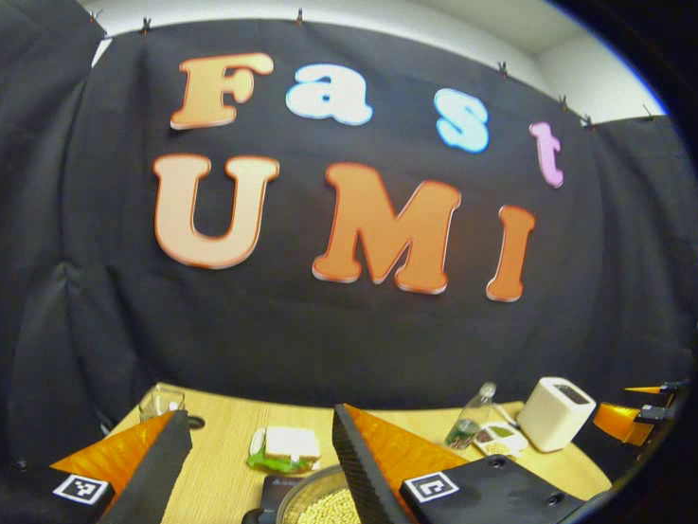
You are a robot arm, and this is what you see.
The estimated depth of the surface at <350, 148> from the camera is 26.2 inches.
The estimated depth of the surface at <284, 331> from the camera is 27.6 inches.
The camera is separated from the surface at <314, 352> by 28.6 inches.
